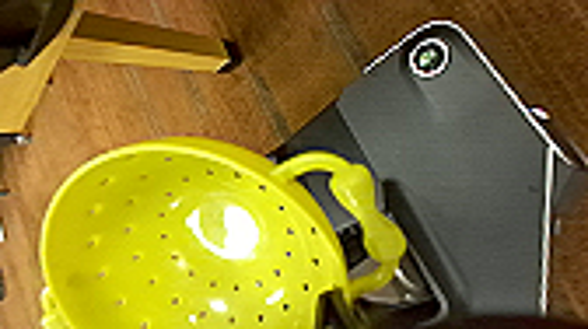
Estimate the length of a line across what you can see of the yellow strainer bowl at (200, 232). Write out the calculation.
Actual size ≈ 15.9 cm
Edge pixels: (43, 232), (397, 232)
Size in pixels = 397 − 43 = 354 px
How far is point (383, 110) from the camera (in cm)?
52.7
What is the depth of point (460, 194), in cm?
46.9
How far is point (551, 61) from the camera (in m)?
0.615
